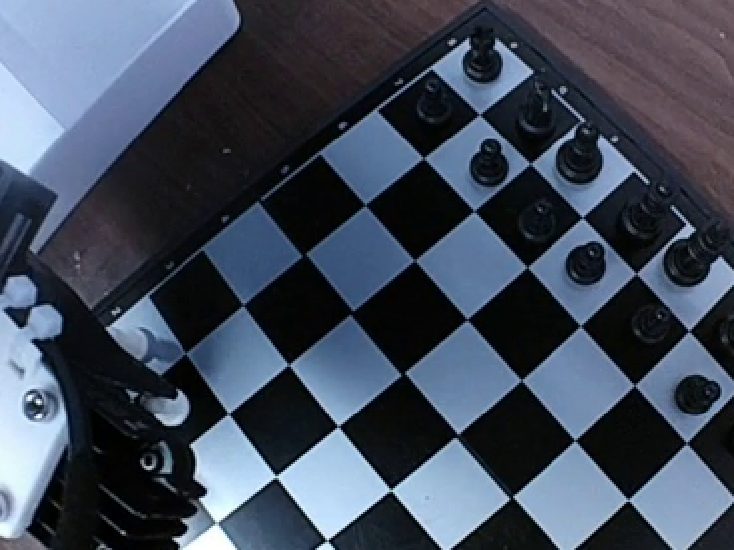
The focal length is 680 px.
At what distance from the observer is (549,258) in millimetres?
261

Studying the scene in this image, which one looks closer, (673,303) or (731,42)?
(673,303)

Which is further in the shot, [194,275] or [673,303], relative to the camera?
[194,275]

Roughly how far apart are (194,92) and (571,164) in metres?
0.186

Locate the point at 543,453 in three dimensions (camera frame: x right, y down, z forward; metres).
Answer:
(0.066, 0.068, 0.243)

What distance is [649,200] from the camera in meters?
0.244

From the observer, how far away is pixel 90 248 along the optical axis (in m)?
0.310

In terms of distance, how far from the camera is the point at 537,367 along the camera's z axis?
0.825 feet

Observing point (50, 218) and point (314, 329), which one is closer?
point (314, 329)

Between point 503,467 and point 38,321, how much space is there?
0.571 feet

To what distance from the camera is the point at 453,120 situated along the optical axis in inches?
11.13

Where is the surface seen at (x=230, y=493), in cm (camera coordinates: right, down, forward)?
(-5.4, 8.6, 25.5)

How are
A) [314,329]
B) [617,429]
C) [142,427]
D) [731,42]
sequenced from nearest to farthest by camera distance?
[142,427]
[617,429]
[314,329]
[731,42]

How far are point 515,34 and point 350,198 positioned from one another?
0.108m

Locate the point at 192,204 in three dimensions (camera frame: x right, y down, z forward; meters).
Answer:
(-0.081, -0.032, 0.308)

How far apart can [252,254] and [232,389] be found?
57mm

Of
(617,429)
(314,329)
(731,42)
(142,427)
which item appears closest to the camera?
(142,427)

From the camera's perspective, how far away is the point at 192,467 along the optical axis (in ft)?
0.441

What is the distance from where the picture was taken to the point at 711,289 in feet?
0.813

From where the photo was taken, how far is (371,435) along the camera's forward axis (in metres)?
0.254

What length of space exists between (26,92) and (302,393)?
0.234m

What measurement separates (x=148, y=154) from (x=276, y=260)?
0.317ft

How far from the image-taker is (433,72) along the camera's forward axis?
0.290 m
